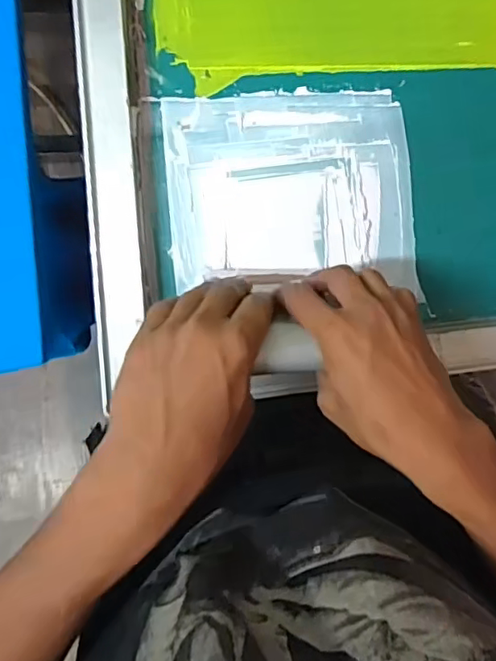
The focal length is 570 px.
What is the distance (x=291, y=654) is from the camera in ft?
0.878

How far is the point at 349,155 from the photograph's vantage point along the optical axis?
1.477ft

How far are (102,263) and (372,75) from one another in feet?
0.875

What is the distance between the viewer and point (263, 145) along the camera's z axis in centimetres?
44.6

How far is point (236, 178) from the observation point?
1.476 feet

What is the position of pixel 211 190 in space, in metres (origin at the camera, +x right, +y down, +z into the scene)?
(-0.027, -0.118, 0.450)

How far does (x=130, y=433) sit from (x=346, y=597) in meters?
0.129

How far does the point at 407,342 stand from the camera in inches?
12.95

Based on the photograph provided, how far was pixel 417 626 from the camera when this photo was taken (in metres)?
0.266

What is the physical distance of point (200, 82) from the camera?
43.6cm

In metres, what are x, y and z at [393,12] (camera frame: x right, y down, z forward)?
(0.123, -0.272, 0.429)

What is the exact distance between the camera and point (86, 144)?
1.372 ft

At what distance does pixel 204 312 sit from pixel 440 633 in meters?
0.190

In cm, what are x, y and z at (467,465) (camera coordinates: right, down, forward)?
(11.9, 6.8, 30.8)

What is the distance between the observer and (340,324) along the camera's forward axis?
1.084 ft
